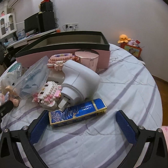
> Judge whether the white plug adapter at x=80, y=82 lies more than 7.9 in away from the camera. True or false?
false
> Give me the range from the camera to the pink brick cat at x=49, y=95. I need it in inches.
Depth: 4.0 in.
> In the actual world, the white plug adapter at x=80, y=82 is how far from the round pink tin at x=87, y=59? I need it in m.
Straight line: 0.051 m.
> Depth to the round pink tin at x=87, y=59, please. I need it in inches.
It's about 5.1 in away.
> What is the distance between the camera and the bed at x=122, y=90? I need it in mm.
Close to 133 mm.
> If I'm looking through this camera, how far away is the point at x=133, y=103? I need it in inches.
It's 4.5 in away.
